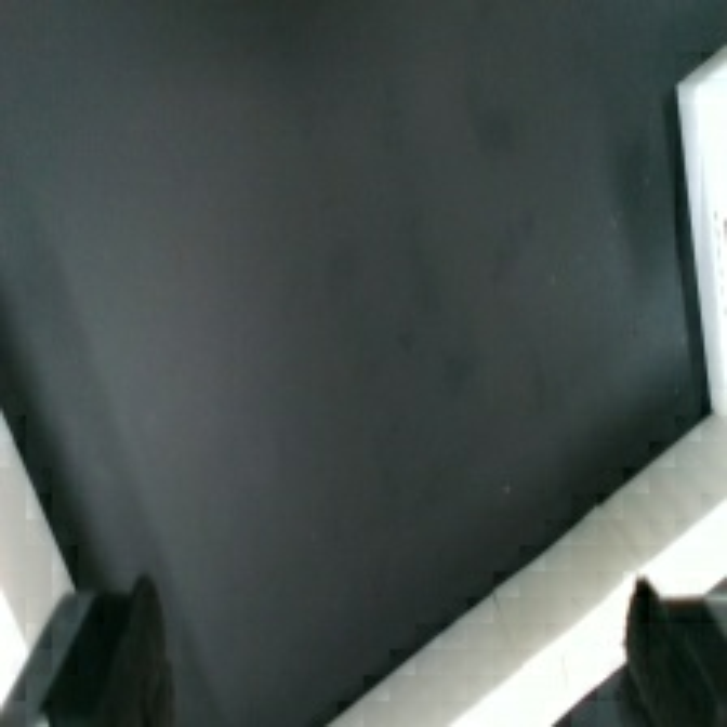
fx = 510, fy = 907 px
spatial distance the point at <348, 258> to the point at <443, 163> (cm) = 4.1
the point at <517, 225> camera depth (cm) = 20.2
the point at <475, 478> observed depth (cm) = 21.8
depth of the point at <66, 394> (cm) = 18.8
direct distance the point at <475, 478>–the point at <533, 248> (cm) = 5.9
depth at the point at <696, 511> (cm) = 20.7
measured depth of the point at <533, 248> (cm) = 20.4
